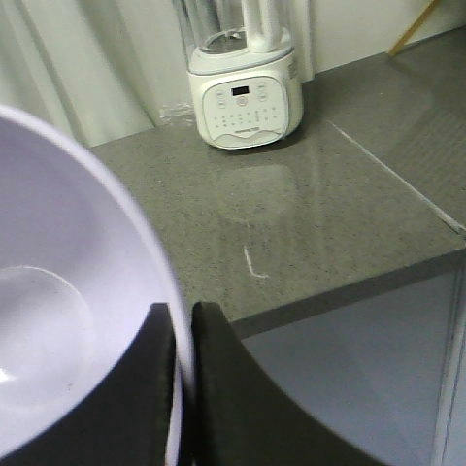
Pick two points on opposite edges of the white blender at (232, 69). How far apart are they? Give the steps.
Real span ≈ 18.1 cm
Endpoints: (189, 77), (295, 59)
Span in pixels = √((295 − 189)² + (77 − 59)²) = 108 px
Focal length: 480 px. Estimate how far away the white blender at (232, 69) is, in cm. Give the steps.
Depth = focal length × real span / span in pixels = 480 × 18.1 / 108 = 80.4 cm
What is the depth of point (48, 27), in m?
0.972
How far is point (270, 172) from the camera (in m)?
0.836
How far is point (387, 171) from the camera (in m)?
0.759
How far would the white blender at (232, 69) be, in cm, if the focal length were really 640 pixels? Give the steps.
Depth = focal length × real span / span in pixels = 640 × 18.1 / 108 = 107.3 cm
